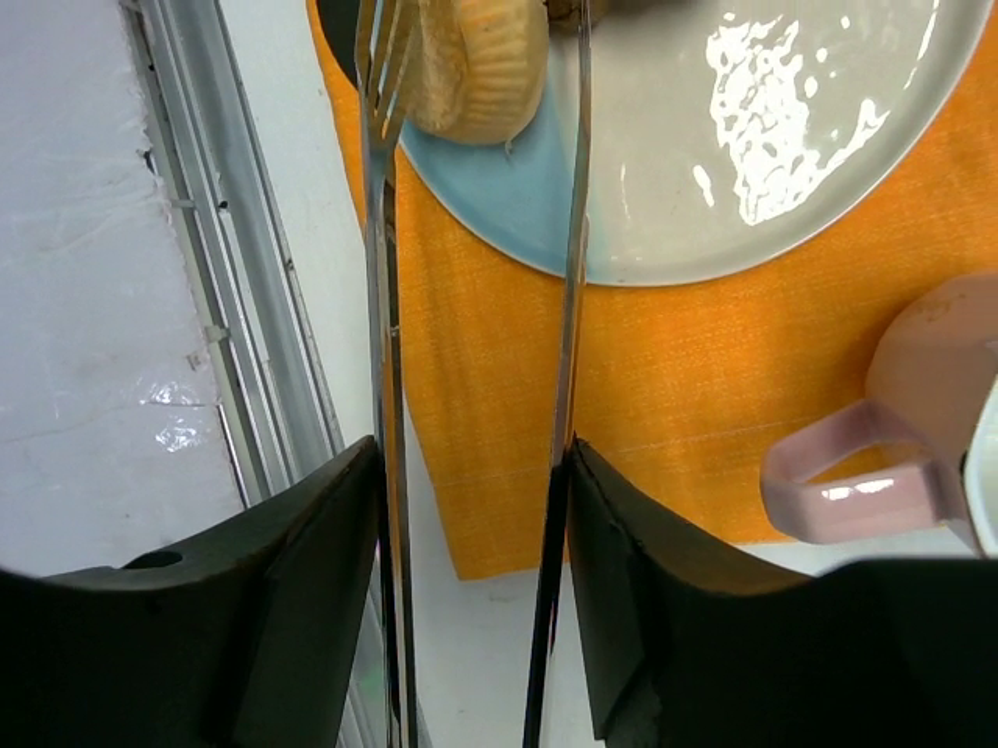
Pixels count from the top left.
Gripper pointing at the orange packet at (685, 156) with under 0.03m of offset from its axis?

Not in the image.

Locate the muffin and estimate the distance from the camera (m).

(476, 63), 0.186m

